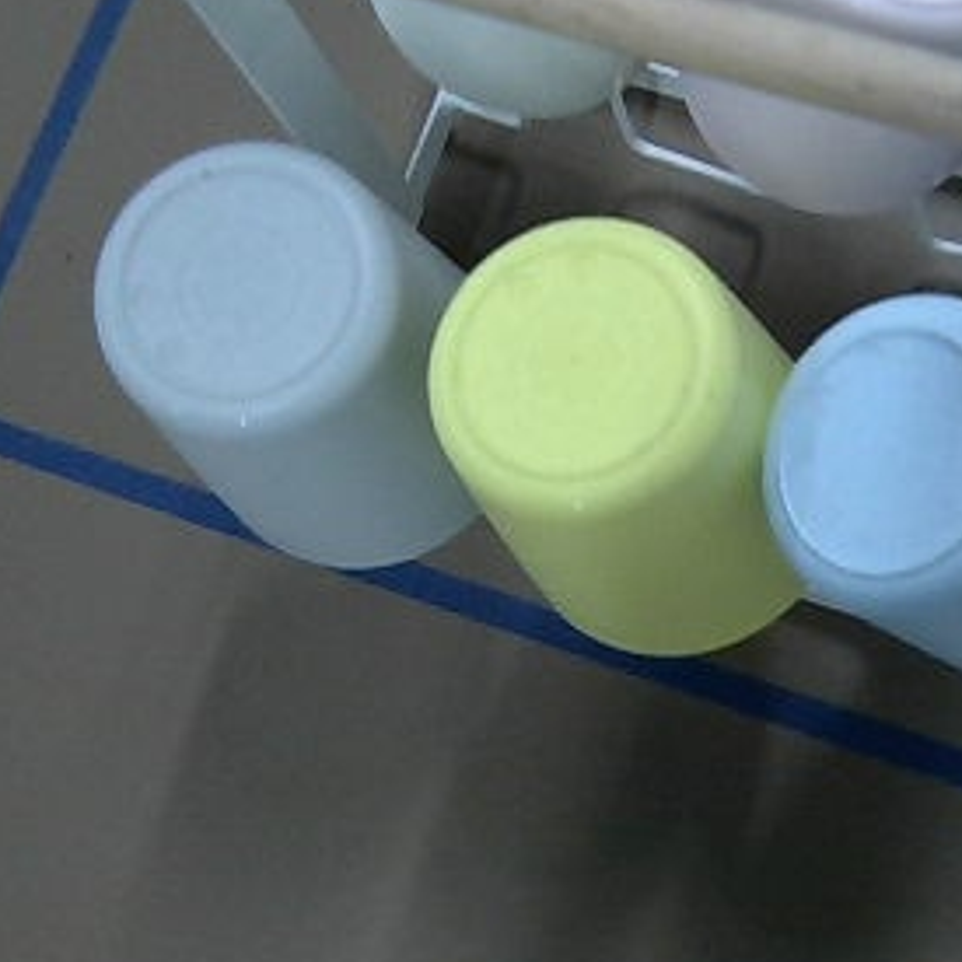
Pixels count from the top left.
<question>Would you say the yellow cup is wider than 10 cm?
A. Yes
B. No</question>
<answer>B</answer>
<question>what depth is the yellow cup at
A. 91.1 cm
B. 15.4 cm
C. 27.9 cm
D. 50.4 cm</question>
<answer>C</answer>
